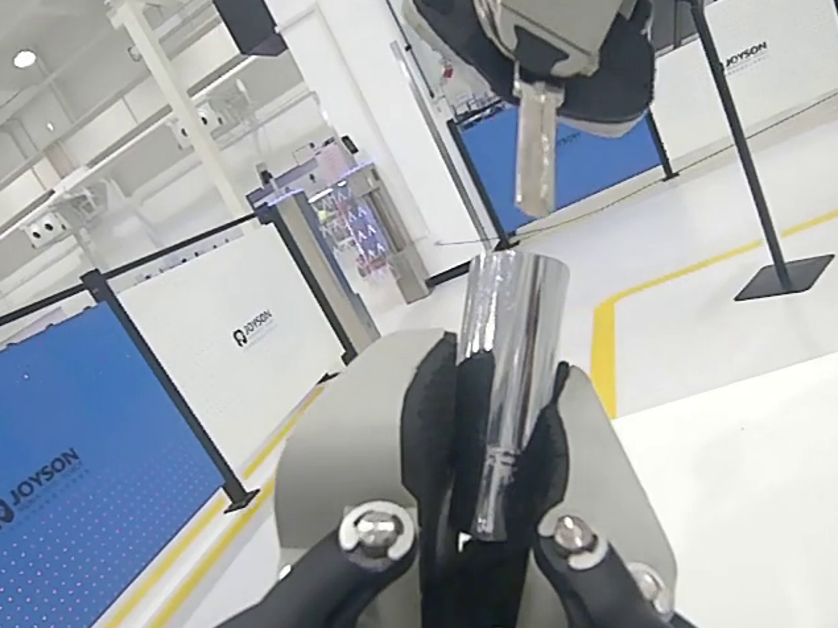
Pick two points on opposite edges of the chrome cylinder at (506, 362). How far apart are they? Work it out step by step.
Real span: about 5.1 cm
Endpoints: (483, 540), (521, 252)
Apparent span = sqrt((521 - 483)^2 + (540 - 252)^2) = 290 px
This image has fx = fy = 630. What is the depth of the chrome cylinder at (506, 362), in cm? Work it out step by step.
Depth = focal length * real span / apparent span = 630 * 5.1 / 290 = 11.1 cm
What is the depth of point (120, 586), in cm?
229.6
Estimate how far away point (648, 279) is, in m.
3.083
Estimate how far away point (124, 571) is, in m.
2.320
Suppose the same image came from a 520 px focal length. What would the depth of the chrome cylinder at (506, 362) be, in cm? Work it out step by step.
Depth = focal length * real span / apparent span = 520 * 5.1 / 290 = 9.1 cm
